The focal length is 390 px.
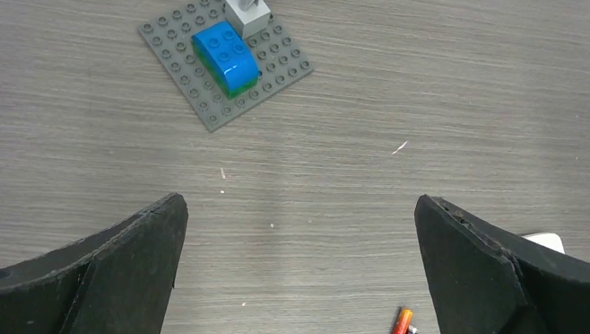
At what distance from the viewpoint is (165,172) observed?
361 millimetres

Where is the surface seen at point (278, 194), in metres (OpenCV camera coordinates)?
(-0.015, 0.026, 0.375)

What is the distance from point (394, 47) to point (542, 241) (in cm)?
27.2

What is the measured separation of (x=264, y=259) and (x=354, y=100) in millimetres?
190

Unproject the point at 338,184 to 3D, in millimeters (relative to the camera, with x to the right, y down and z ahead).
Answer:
(44, 17, 389)

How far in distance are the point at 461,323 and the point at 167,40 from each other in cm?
36.6

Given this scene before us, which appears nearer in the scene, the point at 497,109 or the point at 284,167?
the point at 284,167

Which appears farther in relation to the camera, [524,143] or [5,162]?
[524,143]

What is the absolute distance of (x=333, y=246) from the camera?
0.373 meters

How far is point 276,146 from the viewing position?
15.21 inches

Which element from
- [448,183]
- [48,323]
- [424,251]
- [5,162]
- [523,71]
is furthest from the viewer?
[523,71]

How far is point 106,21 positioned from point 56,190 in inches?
6.68

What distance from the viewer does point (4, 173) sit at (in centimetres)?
33.7

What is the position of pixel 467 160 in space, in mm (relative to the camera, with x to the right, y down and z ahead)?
(194, -8, 423)

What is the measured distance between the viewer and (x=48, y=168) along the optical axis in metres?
0.344

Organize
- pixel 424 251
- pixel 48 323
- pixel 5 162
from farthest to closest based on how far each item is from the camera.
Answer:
pixel 5 162 → pixel 424 251 → pixel 48 323

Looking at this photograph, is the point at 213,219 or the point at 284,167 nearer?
the point at 213,219

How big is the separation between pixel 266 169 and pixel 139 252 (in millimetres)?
272

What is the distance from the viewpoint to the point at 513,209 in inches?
16.51

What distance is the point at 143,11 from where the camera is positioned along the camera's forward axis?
0.393m

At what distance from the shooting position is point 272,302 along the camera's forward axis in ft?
1.152

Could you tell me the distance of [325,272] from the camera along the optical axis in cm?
36.6

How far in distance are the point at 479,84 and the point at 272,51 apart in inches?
9.91
